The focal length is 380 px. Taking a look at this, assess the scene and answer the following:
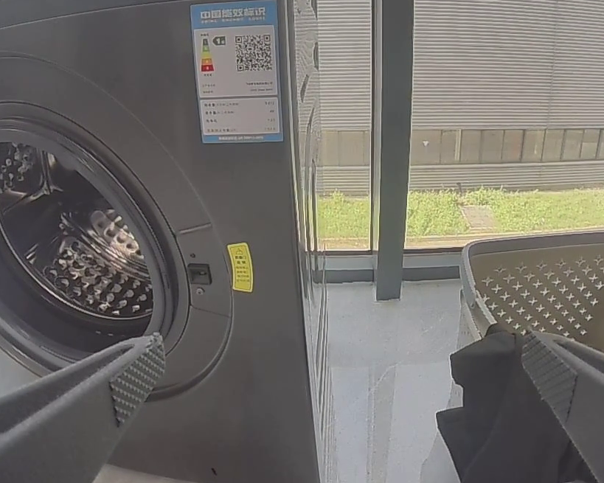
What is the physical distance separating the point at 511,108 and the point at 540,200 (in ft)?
1.01

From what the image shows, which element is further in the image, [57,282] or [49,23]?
[57,282]

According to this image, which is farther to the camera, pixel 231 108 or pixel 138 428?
pixel 138 428

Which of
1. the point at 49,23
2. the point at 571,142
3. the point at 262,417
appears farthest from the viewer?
the point at 571,142

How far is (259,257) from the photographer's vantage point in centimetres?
35.2

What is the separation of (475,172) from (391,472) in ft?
2.41

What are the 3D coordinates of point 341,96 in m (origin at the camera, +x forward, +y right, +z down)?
(0.855, 0.093, -0.341)

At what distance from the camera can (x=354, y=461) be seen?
2.152ft

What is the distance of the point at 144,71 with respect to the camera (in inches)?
10.67

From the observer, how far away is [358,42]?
2.568 ft

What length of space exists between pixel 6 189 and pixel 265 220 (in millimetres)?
449

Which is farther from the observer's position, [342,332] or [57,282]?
[342,332]

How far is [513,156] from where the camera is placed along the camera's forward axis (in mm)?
915

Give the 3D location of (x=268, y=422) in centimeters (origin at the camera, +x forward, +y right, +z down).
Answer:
(49.2, -4.4, 23.6)

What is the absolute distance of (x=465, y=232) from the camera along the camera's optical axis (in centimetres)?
105.3

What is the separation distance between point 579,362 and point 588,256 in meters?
0.68

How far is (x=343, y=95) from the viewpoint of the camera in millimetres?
854

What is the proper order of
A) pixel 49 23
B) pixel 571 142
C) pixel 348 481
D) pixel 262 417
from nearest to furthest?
pixel 49 23, pixel 262 417, pixel 348 481, pixel 571 142

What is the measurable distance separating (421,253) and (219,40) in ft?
3.13

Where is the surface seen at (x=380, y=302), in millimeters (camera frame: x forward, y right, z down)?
(1025, 205, 167)

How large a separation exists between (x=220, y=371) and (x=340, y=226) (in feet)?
2.25

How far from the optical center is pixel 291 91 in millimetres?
275

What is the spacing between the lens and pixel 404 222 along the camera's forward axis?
0.90 meters
